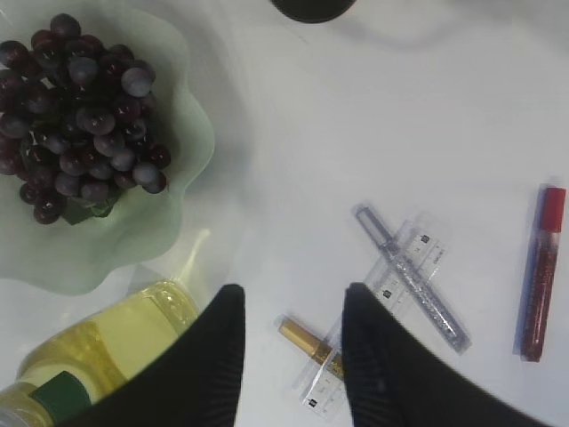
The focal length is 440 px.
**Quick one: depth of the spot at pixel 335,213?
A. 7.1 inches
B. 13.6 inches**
B. 13.6 inches

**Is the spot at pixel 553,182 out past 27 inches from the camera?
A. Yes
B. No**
B. No

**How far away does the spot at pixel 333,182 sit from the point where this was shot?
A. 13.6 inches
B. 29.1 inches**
A. 13.6 inches

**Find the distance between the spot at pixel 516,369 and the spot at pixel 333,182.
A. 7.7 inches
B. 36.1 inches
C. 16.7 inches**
A. 7.7 inches

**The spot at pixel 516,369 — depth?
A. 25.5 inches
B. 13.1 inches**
B. 13.1 inches

